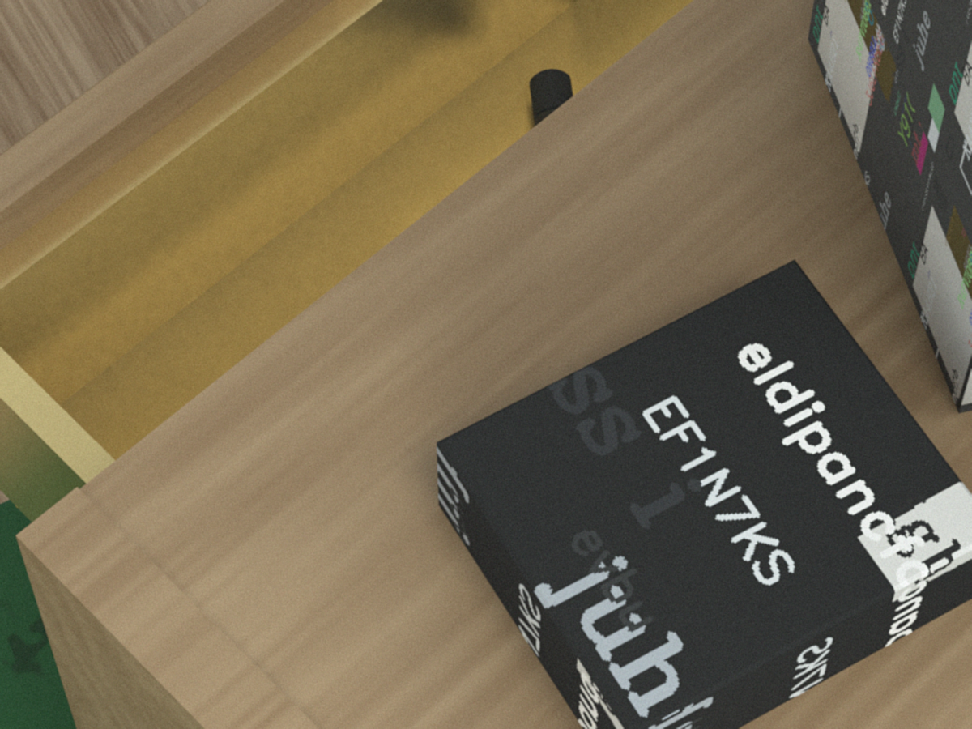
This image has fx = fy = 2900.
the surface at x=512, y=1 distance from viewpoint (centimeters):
73
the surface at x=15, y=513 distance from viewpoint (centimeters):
81
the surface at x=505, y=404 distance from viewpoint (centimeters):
59
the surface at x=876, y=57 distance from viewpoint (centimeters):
59
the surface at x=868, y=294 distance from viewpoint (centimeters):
60
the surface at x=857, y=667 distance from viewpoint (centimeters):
56
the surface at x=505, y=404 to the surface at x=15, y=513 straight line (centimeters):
26
